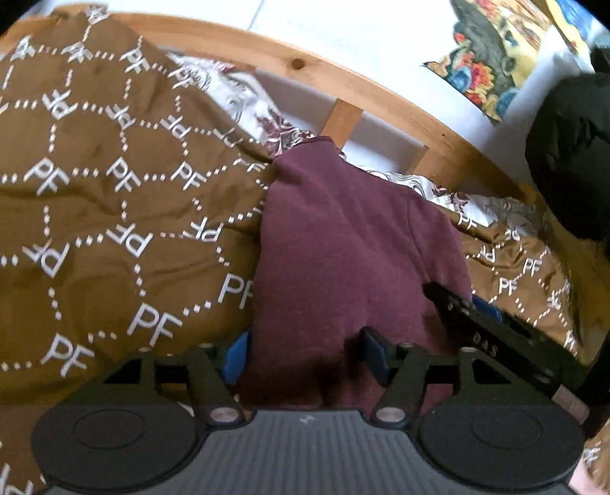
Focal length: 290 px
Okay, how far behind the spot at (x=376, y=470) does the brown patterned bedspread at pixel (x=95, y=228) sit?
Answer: It's 12.3 cm deeper.
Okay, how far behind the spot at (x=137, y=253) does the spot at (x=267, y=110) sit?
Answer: It's 19.2 cm deeper.
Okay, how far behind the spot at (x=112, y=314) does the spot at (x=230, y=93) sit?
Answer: It's 17.8 cm deeper.
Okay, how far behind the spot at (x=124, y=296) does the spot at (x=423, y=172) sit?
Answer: It's 32.6 cm deeper.
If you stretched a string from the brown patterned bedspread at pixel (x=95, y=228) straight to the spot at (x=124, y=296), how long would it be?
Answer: Around 5.9 cm, point to point.
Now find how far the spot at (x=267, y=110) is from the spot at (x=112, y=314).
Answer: roughly 34.7 cm
